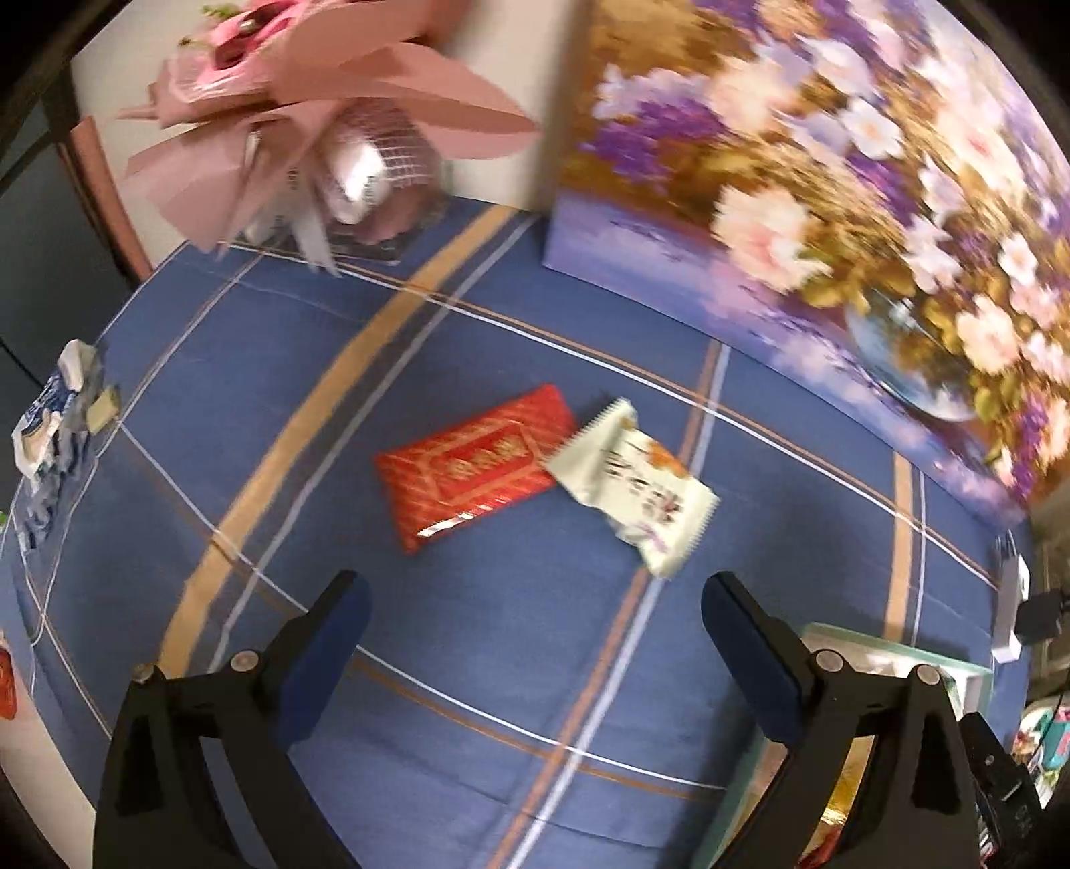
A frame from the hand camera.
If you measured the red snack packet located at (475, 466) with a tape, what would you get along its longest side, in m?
0.114
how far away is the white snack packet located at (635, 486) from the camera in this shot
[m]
0.210
